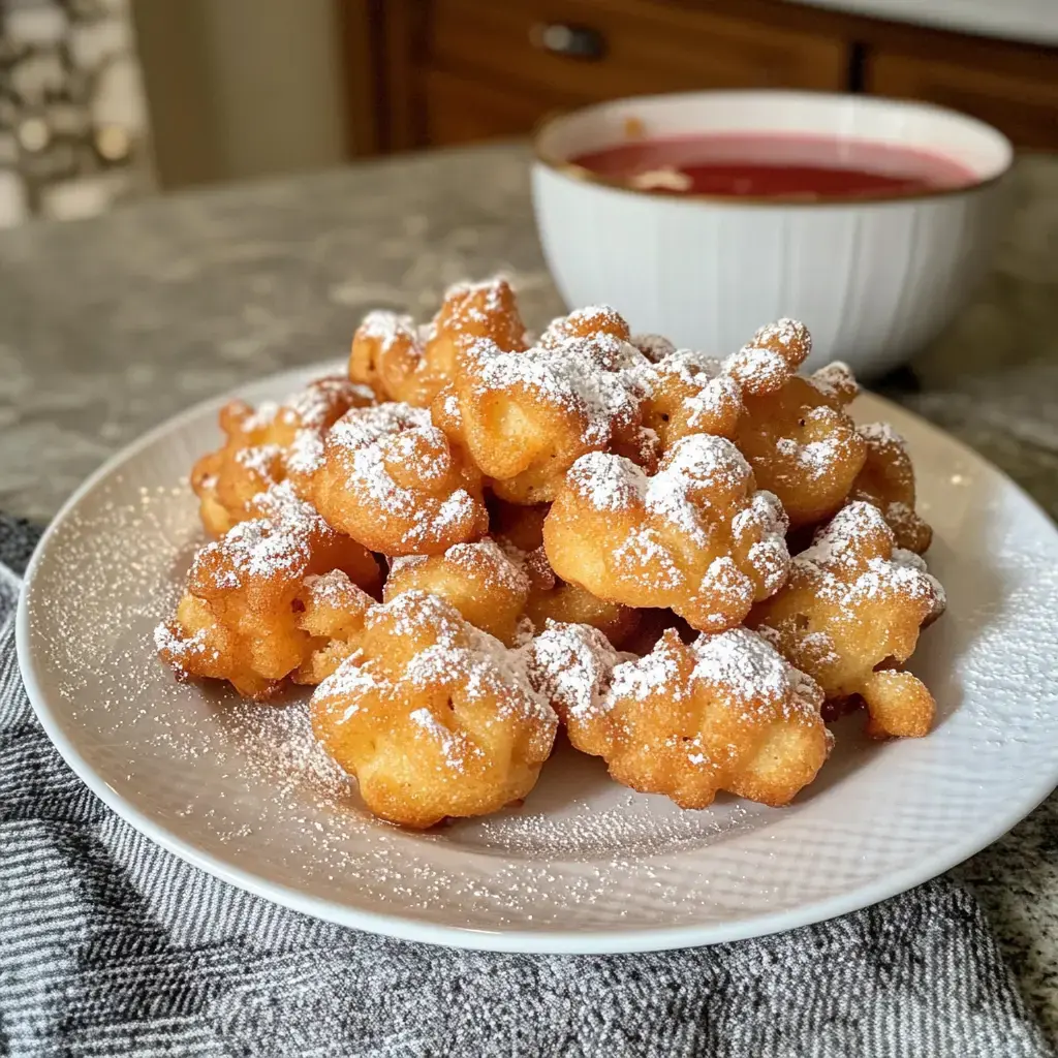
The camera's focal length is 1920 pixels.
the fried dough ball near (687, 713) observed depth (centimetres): 43
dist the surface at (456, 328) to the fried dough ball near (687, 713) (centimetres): 13
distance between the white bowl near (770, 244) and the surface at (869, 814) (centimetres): 21
